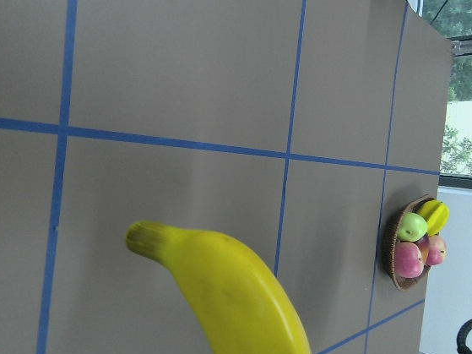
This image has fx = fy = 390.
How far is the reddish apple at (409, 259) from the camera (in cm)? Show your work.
Actual size ≈ 8.0 cm
Endpoints: (409, 242), (409, 277)
Apparent size = 277 - 242 = 35 px
Distance from the camera = focal length * actual size / apparent size = 390 * 8.0 / 35 = 89.1 cm
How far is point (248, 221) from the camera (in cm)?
61.9
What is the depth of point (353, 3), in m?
0.778
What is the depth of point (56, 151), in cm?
40.3
